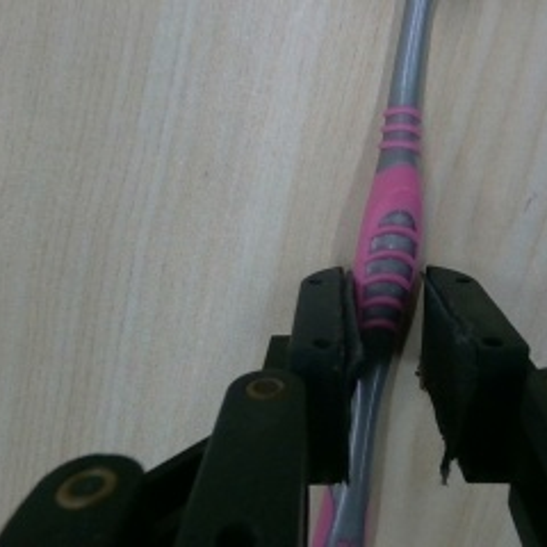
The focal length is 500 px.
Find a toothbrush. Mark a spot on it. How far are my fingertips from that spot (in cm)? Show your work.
Where the fingertips would meet: pixel (388, 306), depth ~ 11.4 cm
Toothbrush: pixel (390, 229), depth ~ 8.6 cm
Ahead = object depth - fingertip depth = 8.6 - 11.4 = -2.8 cm
Right of the fingertips ~ -0.2 cm
Down from the fingertips ~ -1.5 cm
Total distance = sqrt(ahead**2 + right**2 + down**2) = sqrt((-2.8)**2 + (-0.2)**2 + (-1.5)**2) = 3.2 cm
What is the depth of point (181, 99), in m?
0.108
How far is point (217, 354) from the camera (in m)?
0.114
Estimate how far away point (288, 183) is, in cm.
10.9
